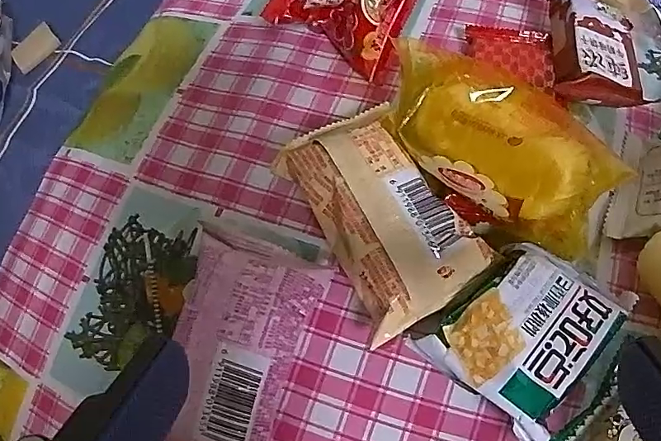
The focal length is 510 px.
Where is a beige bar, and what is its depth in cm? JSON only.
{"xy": [382, 219], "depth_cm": 19.2}
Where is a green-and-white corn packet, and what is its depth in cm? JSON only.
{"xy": [530, 330], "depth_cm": 18.0}
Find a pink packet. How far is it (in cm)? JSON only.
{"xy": [246, 337], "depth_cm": 17.7}
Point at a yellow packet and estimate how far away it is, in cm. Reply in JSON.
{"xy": [498, 143], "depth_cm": 18.6}
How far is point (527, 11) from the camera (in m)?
0.290
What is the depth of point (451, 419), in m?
0.190
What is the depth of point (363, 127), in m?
0.214
